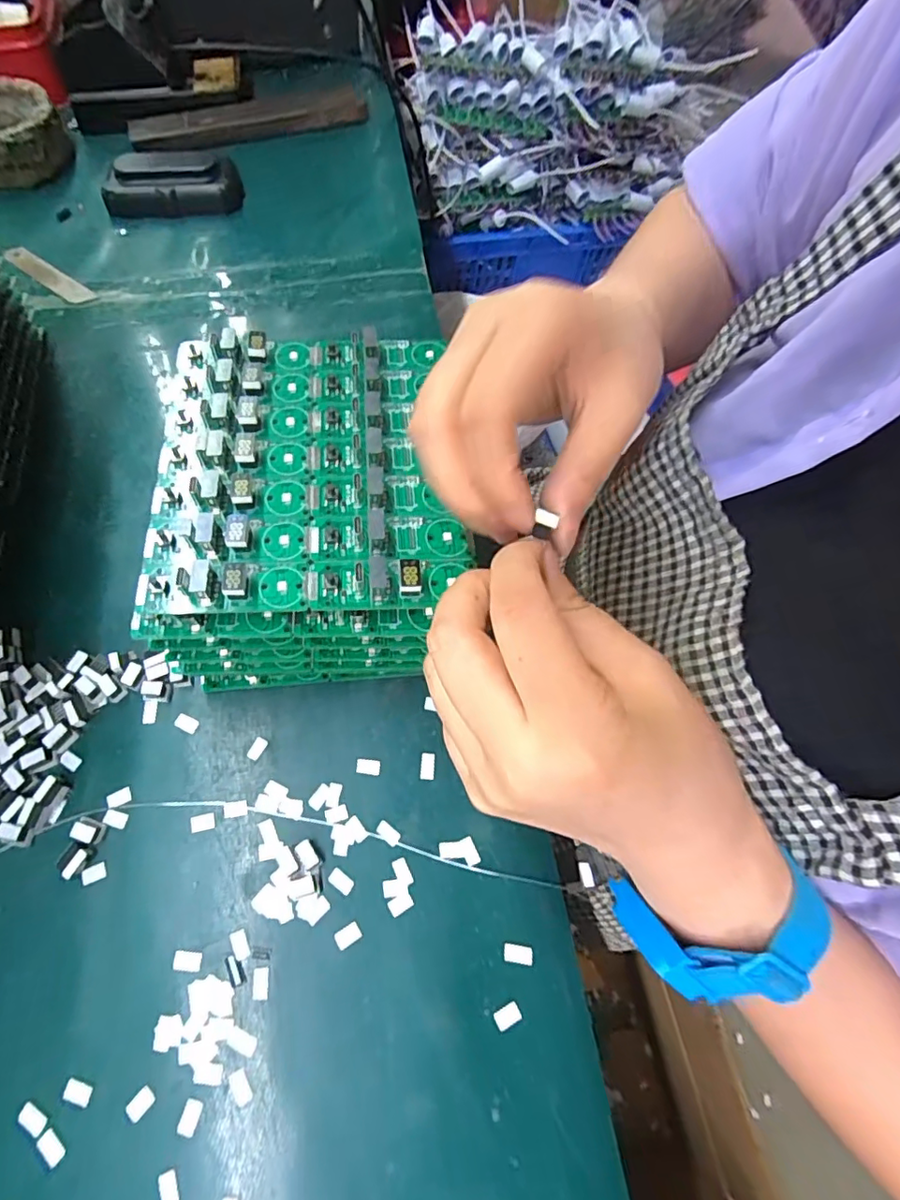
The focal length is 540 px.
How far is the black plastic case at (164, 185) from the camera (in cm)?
43.9
